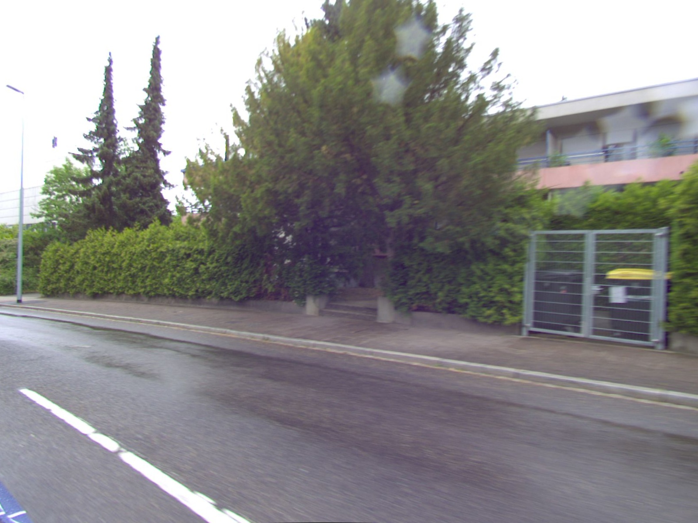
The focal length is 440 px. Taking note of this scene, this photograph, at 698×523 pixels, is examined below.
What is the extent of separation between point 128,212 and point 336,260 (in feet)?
52.1

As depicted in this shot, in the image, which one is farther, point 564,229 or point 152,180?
point 152,180

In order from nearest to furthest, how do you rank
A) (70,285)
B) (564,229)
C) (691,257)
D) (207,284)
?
(691,257) → (564,229) → (207,284) → (70,285)

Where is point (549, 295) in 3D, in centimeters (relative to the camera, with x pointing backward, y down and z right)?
(-909, 67, 406)

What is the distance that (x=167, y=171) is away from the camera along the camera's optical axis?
990 inches

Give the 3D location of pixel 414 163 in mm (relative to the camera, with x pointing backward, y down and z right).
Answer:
(-7721, -1676, 1133)

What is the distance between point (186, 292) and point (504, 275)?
1189cm

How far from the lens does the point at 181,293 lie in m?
16.4

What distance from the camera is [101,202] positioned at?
23.1 metres

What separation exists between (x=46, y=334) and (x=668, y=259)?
514 inches

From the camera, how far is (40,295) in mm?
24022

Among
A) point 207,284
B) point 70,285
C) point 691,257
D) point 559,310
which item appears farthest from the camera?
point 70,285

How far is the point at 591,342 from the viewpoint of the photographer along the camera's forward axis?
8.34 meters

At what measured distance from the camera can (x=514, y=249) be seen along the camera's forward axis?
30.0 feet

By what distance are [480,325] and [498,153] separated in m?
3.89

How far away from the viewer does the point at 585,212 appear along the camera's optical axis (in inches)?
388

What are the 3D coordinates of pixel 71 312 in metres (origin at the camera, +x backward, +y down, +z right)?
(-15.64, 1.84, -10.31)

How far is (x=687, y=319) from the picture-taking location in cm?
753

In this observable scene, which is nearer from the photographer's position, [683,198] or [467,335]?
[683,198]

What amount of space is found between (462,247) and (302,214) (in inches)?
155

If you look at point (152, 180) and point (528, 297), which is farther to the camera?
point (152, 180)

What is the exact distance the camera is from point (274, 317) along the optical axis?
1251 cm

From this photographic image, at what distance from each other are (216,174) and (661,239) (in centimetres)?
1024
